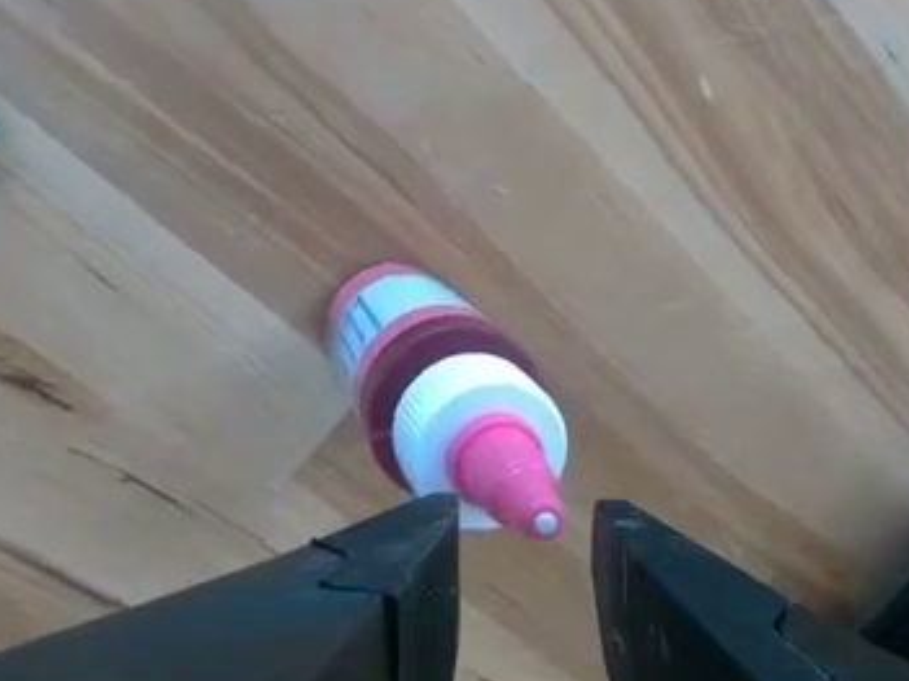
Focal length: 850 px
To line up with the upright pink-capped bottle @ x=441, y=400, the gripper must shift left.
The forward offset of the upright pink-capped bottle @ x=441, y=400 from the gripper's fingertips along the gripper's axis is 0.027 metres.
